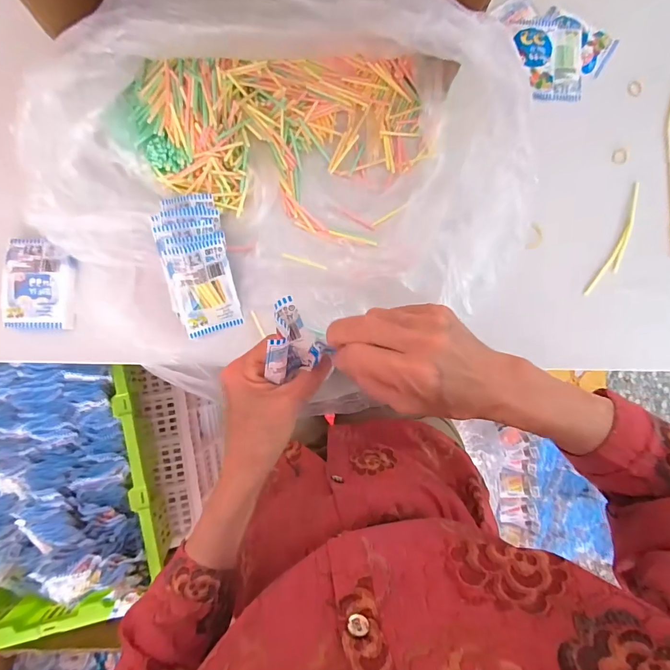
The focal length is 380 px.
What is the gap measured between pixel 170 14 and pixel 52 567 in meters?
0.738

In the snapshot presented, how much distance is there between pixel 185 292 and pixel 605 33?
676mm

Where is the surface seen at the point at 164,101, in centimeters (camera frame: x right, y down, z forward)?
(-19.5, -26.7, 43.8)

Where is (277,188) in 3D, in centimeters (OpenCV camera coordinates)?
(-6.9, -17.8, 46.6)

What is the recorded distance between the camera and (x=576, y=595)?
8.96 inches

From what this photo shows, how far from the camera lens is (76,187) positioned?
0.453 meters

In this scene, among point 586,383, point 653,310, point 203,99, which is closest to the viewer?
point 203,99

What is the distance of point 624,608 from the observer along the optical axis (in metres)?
0.210

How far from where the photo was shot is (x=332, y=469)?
44.1 centimetres

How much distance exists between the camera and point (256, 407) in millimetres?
299

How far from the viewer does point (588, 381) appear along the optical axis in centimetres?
103.1

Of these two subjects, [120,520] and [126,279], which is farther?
[120,520]

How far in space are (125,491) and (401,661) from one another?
0.555 metres

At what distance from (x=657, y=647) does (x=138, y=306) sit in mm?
506

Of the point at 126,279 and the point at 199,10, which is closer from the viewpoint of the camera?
the point at 199,10

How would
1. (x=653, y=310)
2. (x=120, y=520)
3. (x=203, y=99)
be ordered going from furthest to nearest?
(x=120, y=520) > (x=653, y=310) > (x=203, y=99)

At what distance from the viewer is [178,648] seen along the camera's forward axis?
11.60 inches

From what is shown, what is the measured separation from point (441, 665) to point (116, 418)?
0.587 metres

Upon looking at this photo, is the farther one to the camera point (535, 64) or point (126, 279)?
point (535, 64)

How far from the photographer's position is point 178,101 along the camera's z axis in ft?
1.434

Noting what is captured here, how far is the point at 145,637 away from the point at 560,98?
0.764 metres

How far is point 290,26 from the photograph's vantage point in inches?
13.64

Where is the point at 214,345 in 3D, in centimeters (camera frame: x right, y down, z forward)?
(-14.2, 1.3, 45.4)
